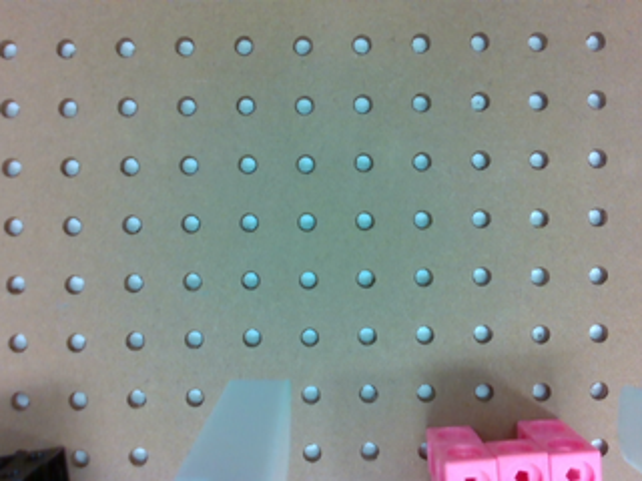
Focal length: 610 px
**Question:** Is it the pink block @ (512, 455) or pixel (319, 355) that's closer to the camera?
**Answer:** The pink block @ (512, 455), I think.

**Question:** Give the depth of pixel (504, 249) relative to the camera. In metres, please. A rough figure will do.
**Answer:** Depth: 0.27 m.

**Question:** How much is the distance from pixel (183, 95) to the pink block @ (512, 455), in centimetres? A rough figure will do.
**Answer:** 20 cm

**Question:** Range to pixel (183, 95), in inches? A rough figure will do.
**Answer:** I'd say 11 in.

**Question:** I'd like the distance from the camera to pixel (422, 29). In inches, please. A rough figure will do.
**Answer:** Looks like 11 in.

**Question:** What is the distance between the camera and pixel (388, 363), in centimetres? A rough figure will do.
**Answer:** About 27 cm.

